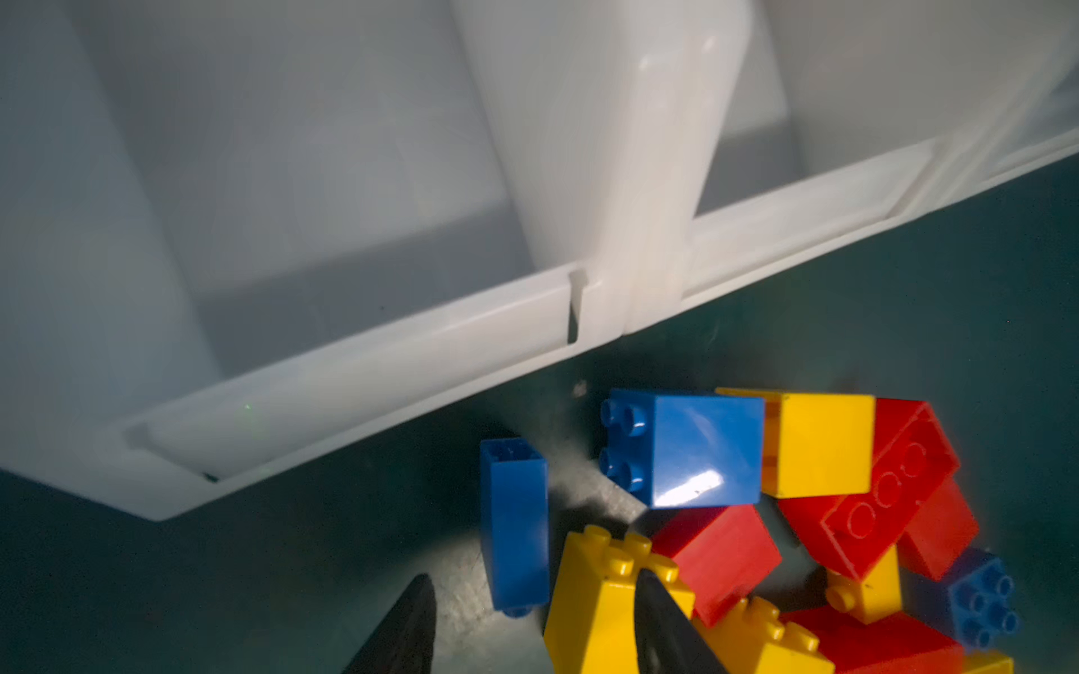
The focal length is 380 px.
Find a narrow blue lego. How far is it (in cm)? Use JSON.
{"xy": [683, 450], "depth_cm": 11.7}
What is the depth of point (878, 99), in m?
0.124
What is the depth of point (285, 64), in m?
0.114
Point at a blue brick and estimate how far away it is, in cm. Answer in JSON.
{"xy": [964, 607], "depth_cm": 16.2}
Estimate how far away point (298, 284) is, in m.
0.116
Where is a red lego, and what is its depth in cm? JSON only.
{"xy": [848, 529], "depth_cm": 14.5}
